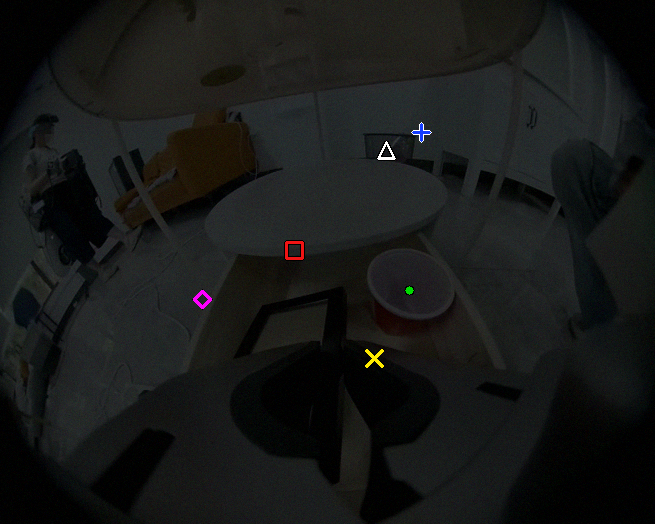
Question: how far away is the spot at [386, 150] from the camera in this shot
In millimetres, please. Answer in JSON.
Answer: {"answer_mm": 529}

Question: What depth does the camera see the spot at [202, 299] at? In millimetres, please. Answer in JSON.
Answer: {"answer_mm": 347}

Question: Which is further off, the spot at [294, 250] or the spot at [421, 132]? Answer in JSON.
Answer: {"answer": "spot at [421, 132]"}

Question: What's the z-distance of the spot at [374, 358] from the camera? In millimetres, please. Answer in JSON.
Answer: {"answer_mm": 58}

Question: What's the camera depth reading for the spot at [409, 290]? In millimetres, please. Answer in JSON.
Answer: {"answer_mm": 162}

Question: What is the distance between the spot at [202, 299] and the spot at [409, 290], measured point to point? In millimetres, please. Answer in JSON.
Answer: {"answer_mm": 483}

